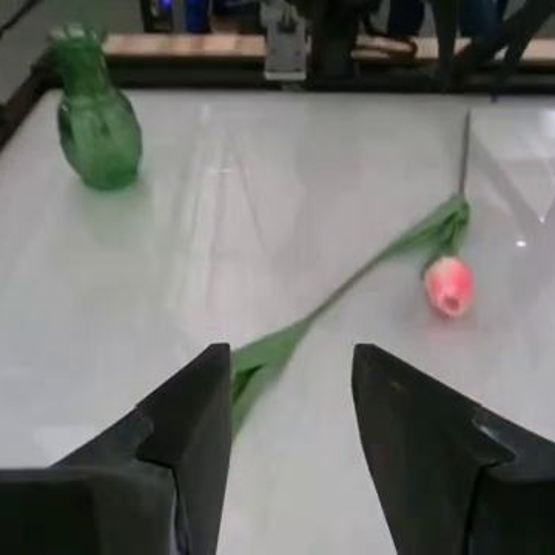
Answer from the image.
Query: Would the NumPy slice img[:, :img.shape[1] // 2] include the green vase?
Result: yes
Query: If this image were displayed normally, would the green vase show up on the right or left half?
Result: left
